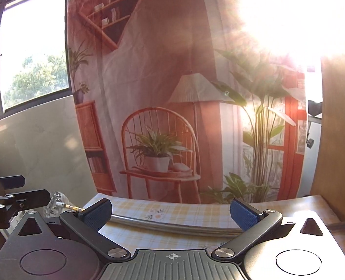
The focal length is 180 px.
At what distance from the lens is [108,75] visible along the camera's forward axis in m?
0.872

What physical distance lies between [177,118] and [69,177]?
40.50 inches

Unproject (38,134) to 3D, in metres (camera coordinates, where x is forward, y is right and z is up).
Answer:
(1.116, -1.015, 0.068)

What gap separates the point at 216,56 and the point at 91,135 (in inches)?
32.11

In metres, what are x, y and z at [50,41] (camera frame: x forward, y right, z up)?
(1.171, -1.064, 0.913)

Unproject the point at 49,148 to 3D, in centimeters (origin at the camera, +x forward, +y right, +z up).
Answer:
(117.0, -94.1, -4.5)

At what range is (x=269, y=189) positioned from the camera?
0.740m

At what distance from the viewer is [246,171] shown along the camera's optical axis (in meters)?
0.776

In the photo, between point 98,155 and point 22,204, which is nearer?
point 22,204

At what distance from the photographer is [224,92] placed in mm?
711

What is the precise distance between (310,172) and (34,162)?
5.948 feet

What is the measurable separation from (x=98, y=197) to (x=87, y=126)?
1.601ft

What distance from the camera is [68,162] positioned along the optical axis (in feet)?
4.098

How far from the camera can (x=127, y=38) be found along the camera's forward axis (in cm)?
77.8

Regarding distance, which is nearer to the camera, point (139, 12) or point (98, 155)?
point (139, 12)

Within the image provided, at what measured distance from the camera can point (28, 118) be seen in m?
1.064

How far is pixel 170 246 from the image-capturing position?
426mm

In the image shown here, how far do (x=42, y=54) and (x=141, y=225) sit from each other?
1.621 m

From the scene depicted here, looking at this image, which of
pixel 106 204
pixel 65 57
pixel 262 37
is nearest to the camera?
pixel 106 204

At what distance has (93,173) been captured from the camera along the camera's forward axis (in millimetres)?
1119

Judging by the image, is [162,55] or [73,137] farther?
[73,137]

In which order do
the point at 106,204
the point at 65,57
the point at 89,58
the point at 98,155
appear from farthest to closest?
the point at 65,57 → the point at 98,155 → the point at 89,58 → the point at 106,204

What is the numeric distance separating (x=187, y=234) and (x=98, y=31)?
103.6 centimetres
